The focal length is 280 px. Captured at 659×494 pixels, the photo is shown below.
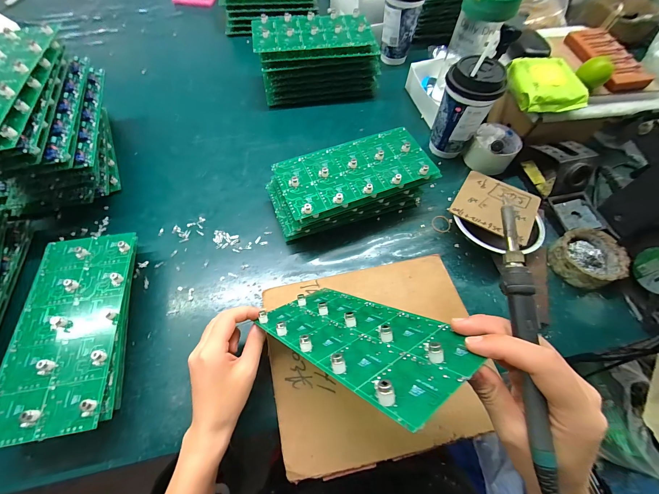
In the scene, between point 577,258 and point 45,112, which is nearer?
point 45,112

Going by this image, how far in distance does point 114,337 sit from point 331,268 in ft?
0.904

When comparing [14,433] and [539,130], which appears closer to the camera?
[14,433]

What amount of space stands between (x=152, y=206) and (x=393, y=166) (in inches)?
15.74

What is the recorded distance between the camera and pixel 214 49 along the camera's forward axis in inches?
28.36

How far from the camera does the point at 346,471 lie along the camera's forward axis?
11.25 inches

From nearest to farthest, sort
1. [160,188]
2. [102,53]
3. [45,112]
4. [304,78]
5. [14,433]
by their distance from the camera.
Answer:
[14,433] < [45,112] < [160,188] < [304,78] < [102,53]

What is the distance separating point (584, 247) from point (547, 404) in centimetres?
37.5

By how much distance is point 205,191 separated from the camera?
492mm

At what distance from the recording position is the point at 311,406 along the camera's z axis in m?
0.313

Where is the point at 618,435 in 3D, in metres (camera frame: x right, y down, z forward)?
(0.517, 0.337, 0.500)

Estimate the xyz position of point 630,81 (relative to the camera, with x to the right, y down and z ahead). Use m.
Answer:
(0.502, -0.276, 0.467)

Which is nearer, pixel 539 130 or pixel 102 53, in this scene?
pixel 539 130

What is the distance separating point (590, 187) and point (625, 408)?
15.83 inches

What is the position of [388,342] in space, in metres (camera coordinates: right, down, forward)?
(0.047, 0.076, 0.224)

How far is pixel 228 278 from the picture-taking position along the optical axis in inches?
16.07

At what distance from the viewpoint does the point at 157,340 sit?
1.190ft

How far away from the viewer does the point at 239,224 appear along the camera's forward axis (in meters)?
0.455

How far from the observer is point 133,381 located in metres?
0.338

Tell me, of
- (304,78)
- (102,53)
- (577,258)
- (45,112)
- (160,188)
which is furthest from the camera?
(102,53)

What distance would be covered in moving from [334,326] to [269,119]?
479mm

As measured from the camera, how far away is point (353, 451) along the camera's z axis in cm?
29.4

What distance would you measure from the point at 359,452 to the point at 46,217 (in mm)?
579
